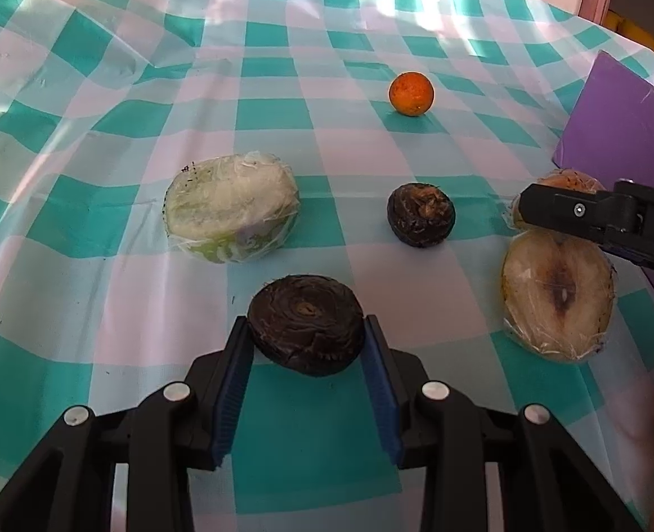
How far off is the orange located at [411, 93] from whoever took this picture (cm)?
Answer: 24.7
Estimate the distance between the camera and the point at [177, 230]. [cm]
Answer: 12.2
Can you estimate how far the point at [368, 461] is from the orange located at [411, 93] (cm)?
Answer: 25.3
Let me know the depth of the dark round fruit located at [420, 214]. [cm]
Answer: 16.0
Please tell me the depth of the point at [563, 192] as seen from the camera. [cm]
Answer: 12.2
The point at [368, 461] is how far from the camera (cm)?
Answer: 10.7
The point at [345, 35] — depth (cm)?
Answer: 40.7
